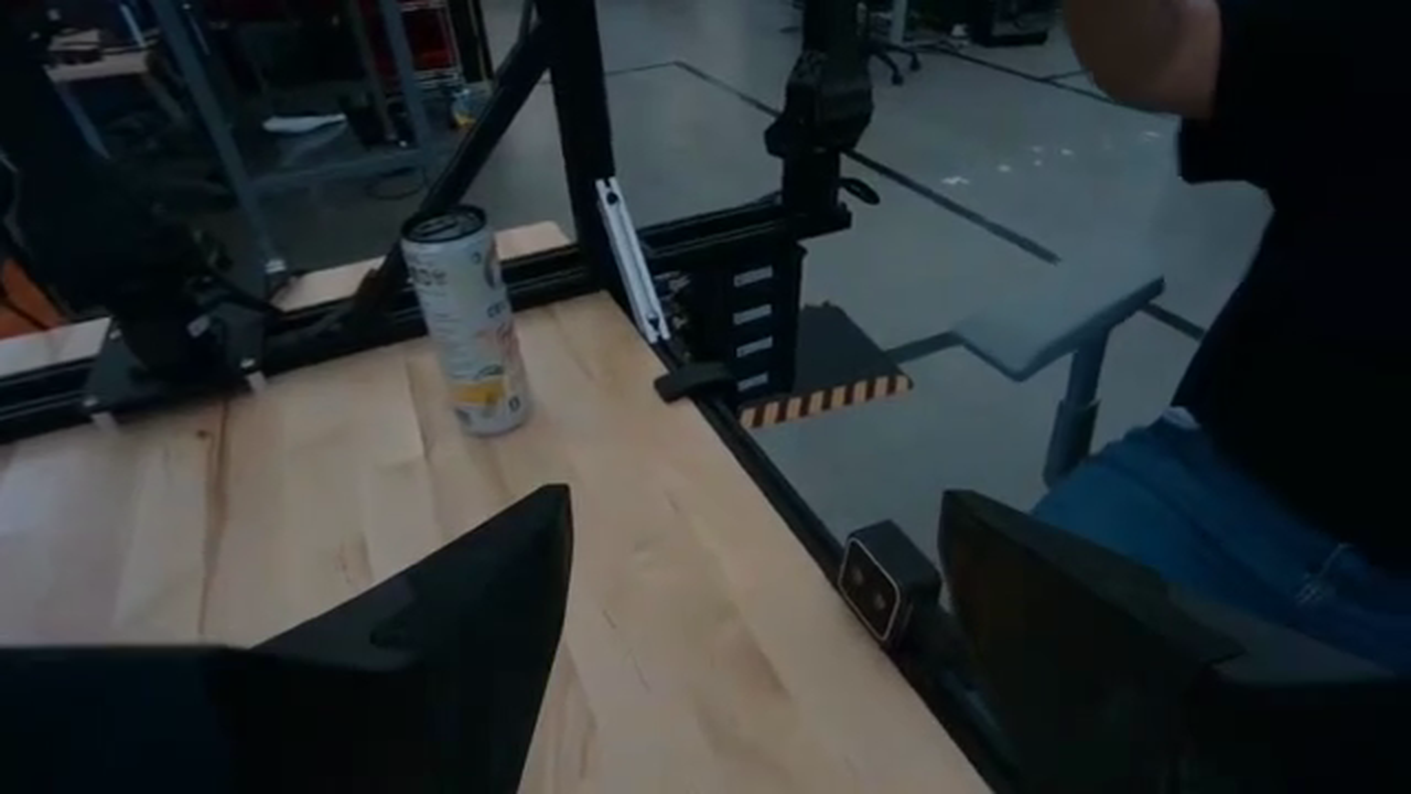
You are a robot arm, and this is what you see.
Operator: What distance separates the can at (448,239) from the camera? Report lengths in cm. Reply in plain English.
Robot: Roughly 43.8cm from the viewpoint.
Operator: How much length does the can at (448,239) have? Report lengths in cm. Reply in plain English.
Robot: Probably 15.7cm.
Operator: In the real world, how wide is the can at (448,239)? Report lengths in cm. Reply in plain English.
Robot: It's about 5.5cm across.
